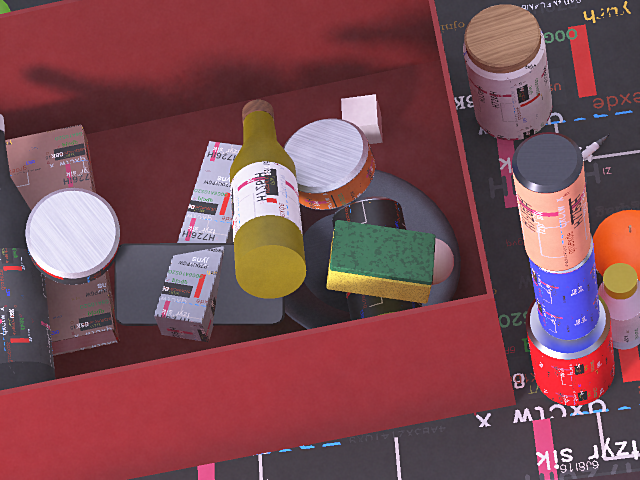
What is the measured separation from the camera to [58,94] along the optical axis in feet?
5.958

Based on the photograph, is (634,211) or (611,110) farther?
(611,110)

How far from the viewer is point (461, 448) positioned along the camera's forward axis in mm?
1642

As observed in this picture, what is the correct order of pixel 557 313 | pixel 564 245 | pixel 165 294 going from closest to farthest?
pixel 564 245 → pixel 557 313 → pixel 165 294

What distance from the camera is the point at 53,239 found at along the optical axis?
1615 mm

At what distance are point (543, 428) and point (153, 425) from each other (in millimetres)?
356

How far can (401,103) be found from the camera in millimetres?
1832

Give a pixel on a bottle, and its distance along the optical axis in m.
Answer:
[265,210], 1.530 m

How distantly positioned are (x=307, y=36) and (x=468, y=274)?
11.41 inches

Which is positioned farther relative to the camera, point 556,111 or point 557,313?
point 556,111

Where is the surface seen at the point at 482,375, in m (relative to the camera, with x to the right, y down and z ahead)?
(0.144, 0.120, 1.589)

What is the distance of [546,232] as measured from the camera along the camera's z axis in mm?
1379

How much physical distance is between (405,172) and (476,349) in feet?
0.988

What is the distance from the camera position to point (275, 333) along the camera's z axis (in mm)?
1730

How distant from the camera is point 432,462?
164.1cm

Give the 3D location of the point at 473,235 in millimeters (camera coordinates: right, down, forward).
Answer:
(150, -4, 1743)

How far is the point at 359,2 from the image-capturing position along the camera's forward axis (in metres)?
1.749

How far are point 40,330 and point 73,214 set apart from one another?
109 mm
